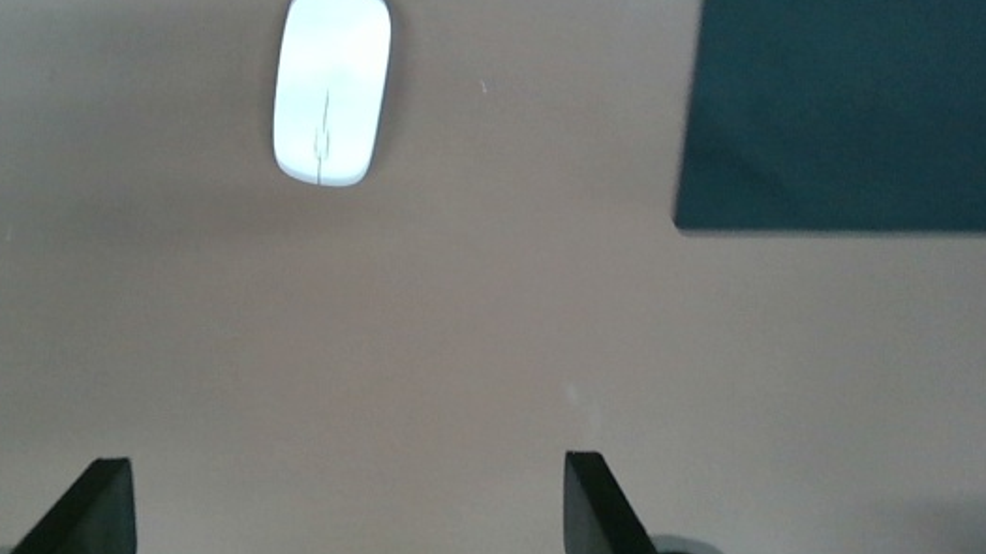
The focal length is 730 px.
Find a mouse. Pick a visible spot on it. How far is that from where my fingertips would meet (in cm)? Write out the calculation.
Where the fingertips would meet: at (352, 467), depth ~ 16.4 cm
Mouse: at (337, 42), depth ~ 40.2 cm
Forward = object depth - fingertip depth = 40.2 - 16.4 = 23.8 cm
Right of the fingertips ~ -2.3 cm
Down from the fingertips ~ -14.5 cm
Straight-line distance = sqrt(forward**2 + right**2 + down**2) = sqrt(23.8**2 + (-2.3)**2 + (-14.5)**2) = 28.0 cm
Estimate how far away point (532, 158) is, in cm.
43.0
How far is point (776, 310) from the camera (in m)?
0.47
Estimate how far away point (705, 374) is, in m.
0.48
